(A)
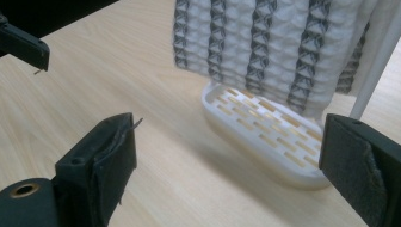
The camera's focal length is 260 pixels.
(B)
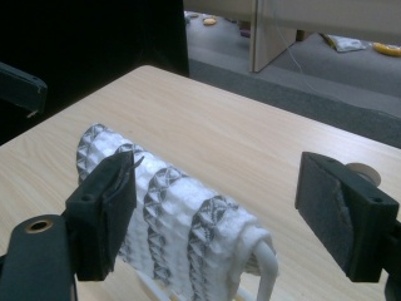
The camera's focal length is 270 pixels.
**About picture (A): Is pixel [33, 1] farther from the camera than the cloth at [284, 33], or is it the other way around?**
Pixel [33, 1], I'd say.

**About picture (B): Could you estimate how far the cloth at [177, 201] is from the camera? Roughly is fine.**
Looks like 14 centimetres.

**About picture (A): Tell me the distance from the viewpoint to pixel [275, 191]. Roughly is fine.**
Looks like 24 centimetres.

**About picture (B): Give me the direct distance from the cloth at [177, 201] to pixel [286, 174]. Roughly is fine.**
~29 centimetres

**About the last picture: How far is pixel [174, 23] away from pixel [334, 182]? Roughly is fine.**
approx 143 centimetres

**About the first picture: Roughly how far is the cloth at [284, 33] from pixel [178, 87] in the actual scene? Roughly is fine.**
Around 21 centimetres, point to point.

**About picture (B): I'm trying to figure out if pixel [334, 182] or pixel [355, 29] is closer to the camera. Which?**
Going with pixel [334, 182].

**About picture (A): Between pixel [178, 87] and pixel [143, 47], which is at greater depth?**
Pixel [143, 47] lies farther out.

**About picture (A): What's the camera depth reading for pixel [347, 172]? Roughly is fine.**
The camera is 8 centimetres from pixel [347, 172].

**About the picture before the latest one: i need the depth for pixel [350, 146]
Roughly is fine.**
8 centimetres.

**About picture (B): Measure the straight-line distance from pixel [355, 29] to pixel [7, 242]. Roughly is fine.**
It comes to 158 centimetres.

